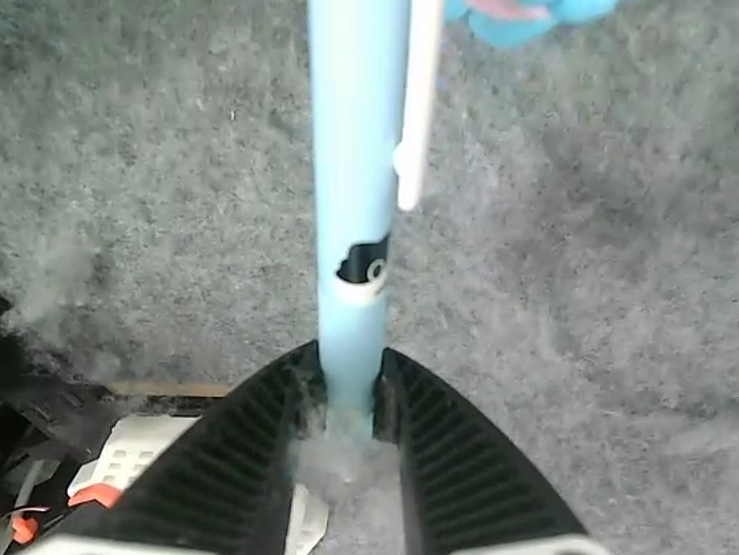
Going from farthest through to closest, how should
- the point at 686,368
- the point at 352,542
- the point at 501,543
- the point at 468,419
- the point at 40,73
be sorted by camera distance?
the point at 352,542 → the point at 686,368 → the point at 40,73 → the point at 468,419 → the point at 501,543

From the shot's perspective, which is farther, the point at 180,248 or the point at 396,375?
the point at 180,248

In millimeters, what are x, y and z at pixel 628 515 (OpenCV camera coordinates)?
(115, 106, 265)

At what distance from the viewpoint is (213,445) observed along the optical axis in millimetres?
98

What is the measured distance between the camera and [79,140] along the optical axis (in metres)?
0.197

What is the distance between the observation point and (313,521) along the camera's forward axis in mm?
266

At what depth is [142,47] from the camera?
0.179 m

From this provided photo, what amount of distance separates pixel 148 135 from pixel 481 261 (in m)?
0.117

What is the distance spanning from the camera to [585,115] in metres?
0.176

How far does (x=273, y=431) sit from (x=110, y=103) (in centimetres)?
13.4

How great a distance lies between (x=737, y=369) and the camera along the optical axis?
219 mm

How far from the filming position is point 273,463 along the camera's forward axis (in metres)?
0.097

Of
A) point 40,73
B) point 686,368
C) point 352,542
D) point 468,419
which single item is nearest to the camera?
point 468,419

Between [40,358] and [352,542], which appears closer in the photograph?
[40,358]

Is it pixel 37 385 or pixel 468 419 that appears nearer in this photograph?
pixel 468 419

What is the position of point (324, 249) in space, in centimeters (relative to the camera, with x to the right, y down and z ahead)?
(-0.8, -0.5, 10.2)

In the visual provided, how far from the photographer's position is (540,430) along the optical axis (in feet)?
0.798

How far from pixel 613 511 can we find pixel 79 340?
0.777ft

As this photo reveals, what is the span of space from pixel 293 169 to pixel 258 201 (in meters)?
0.017

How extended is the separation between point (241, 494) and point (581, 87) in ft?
0.474

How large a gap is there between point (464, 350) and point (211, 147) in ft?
0.379

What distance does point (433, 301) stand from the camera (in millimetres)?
215

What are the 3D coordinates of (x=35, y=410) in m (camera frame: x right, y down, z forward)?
(-0.140, 0.056, 0.259)
